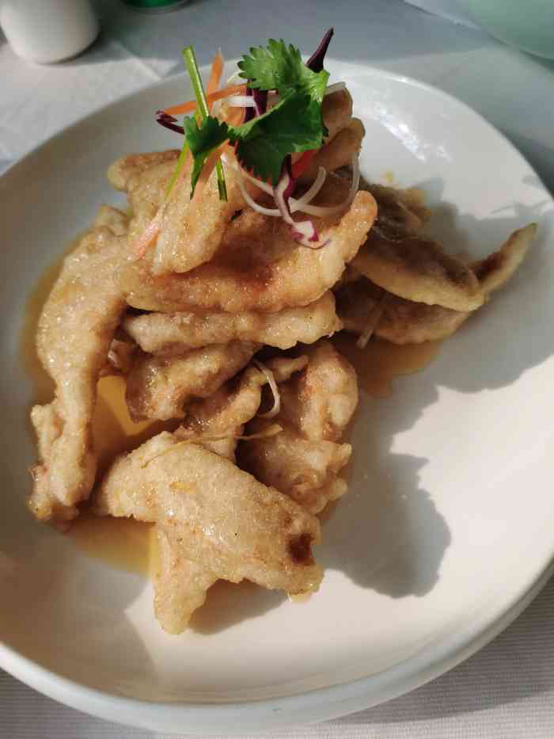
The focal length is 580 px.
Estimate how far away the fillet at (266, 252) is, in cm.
22.1
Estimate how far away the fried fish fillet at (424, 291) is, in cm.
24.4
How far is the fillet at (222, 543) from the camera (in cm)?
19.8
